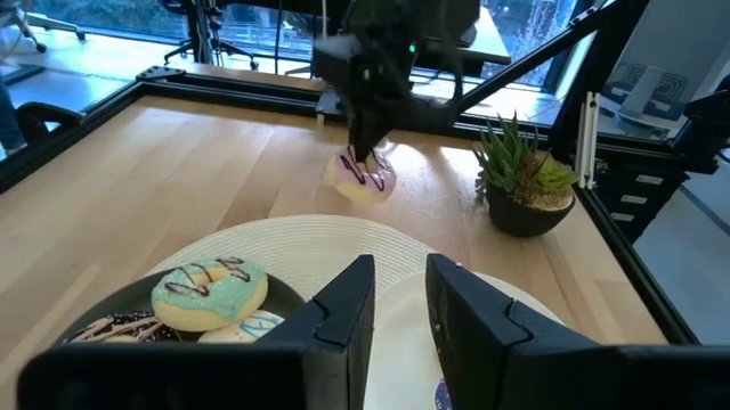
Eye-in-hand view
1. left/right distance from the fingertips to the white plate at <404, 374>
1.8 cm to the right or so.
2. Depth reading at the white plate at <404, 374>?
Depth: 29.8 cm.
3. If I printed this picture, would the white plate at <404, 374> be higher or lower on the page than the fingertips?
The white plate at <404, 374> is lower in the picture.
